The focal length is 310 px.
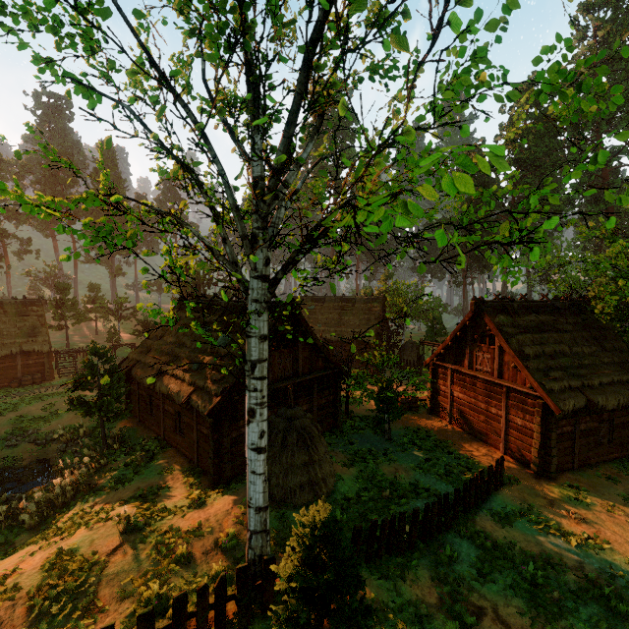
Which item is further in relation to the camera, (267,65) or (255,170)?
(255,170)

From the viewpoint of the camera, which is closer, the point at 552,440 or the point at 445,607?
the point at 445,607

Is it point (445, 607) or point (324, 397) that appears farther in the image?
point (324, 397)

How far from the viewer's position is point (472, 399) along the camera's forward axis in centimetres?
1822

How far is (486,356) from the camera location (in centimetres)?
1758

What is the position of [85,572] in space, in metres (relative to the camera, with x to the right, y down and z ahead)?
(-6.00, 6.77, 8.26)

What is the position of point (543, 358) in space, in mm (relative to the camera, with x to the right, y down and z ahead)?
(11344, 2162, 15547)

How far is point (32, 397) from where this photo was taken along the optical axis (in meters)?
25.2

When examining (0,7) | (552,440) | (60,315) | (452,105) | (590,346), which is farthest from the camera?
(60,315)

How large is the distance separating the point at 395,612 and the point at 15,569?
1019cm

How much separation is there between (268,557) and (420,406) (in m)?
17.9

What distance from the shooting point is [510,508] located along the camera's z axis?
12.1m

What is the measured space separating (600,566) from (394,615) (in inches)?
275

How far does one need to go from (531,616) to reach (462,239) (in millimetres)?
9898

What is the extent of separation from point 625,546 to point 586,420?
5.83 m

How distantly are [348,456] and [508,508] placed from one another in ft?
22.7

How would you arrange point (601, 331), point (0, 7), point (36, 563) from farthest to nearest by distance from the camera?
1. point (601, 331)
2. point (36, 563)
3. point (0, 7)

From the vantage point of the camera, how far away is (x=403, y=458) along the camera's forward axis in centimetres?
1591

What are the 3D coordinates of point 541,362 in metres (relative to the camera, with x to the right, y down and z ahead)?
(10.88, 2.29, 15.11)

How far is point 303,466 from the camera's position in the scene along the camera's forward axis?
11.7 meters

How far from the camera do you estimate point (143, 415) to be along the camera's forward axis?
65.2ft

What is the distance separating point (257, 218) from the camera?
721cm

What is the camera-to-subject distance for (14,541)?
11.9m
